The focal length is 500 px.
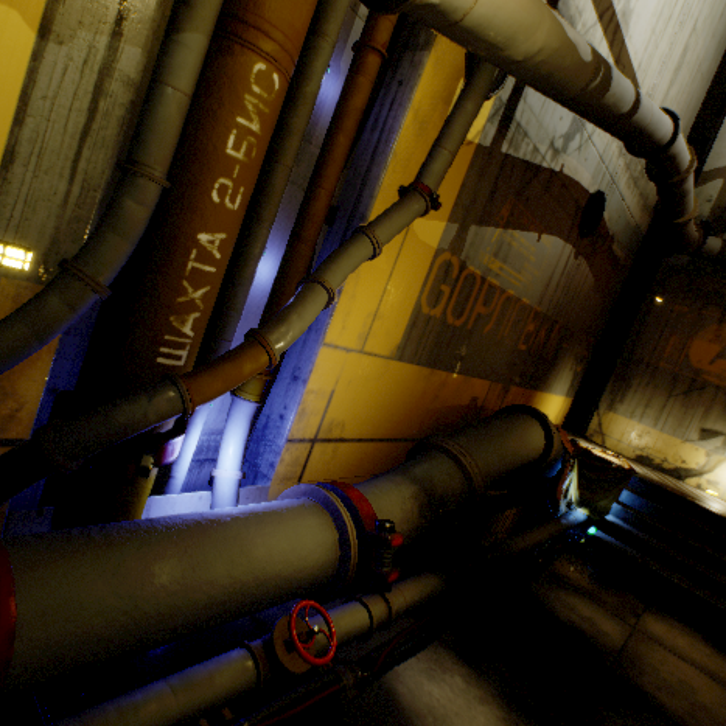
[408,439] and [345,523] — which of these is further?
[408,439]

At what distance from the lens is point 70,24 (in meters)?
2.44

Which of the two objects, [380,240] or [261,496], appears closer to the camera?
[380,240]

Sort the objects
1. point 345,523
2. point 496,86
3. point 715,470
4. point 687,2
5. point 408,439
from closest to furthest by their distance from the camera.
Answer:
point 345,523
point 496,86
point 408,439
point 687,2
point 715,470

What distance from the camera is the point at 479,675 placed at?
14.1ft

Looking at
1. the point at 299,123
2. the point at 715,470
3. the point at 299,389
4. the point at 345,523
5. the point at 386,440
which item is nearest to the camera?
the point at 299,123

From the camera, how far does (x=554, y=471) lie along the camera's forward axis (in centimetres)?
913

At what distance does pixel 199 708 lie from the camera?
267 cm

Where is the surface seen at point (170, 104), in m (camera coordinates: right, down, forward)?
(-1.13, -1.51, 2.73)

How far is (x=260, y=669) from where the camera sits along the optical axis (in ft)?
9.82

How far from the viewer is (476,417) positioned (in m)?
8.52

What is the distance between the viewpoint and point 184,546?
302cm

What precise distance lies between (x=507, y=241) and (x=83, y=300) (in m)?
5.80

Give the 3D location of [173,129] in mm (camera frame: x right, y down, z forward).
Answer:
(-1134, -1391, 2800)

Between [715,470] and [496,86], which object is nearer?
[496,86]

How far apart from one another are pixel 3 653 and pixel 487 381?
7.21 m

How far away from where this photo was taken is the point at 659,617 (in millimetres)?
6971

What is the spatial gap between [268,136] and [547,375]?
8.54m

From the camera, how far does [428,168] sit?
4.64 m

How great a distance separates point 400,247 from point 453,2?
2577 millimetres

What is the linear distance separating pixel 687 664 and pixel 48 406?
23.1ft

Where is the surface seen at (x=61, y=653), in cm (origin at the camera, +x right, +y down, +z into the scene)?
(-146, 140, 236)

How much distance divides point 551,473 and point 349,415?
5.01 m
